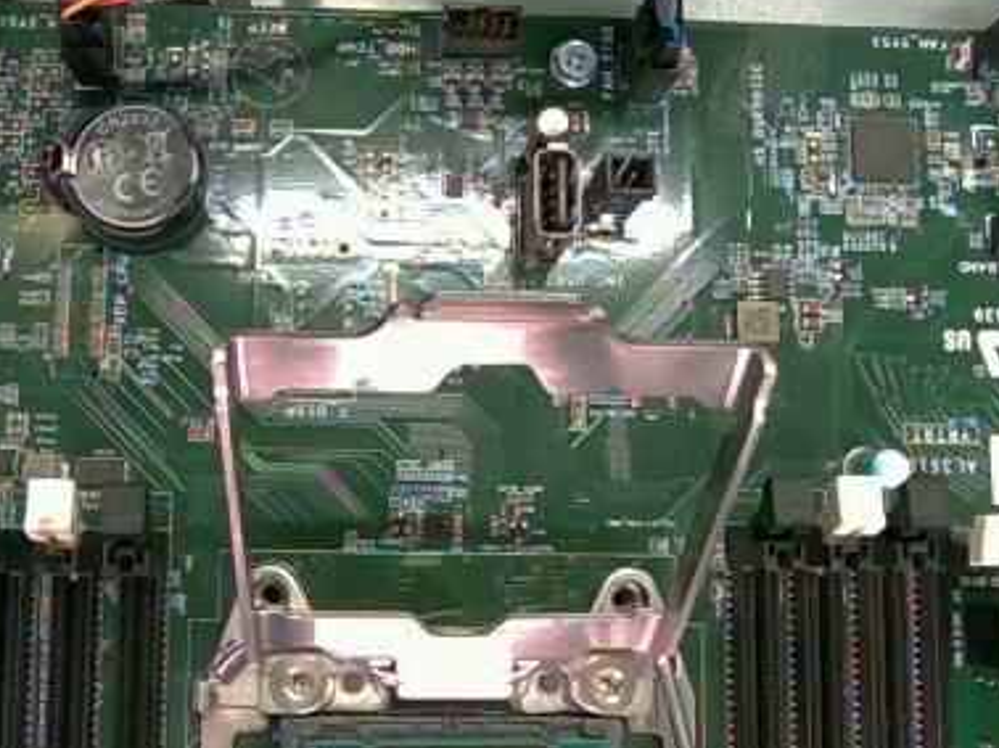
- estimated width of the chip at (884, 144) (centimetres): 1.1
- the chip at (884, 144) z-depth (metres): 0.174
